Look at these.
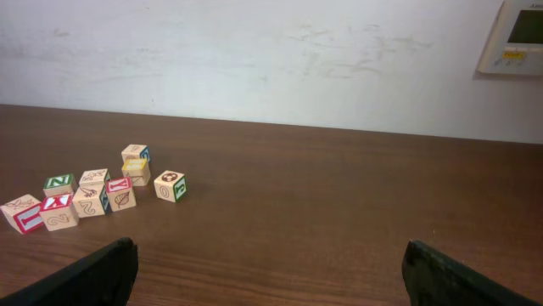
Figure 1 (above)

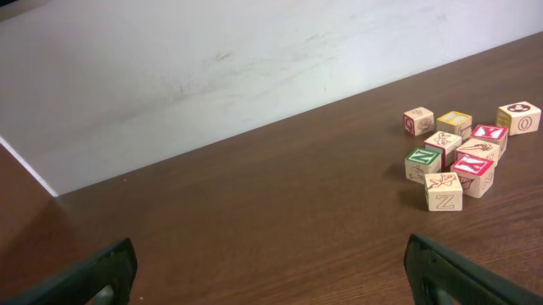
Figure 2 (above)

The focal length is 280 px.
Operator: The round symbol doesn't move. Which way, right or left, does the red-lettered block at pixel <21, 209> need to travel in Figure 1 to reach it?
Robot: right
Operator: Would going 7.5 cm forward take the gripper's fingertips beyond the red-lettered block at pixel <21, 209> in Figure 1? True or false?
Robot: false
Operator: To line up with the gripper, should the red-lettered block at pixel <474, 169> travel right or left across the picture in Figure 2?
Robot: left
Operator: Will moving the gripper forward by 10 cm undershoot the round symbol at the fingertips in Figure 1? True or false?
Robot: true
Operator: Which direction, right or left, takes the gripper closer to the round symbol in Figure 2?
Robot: right
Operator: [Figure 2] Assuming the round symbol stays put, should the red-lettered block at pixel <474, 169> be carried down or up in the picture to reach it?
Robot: up
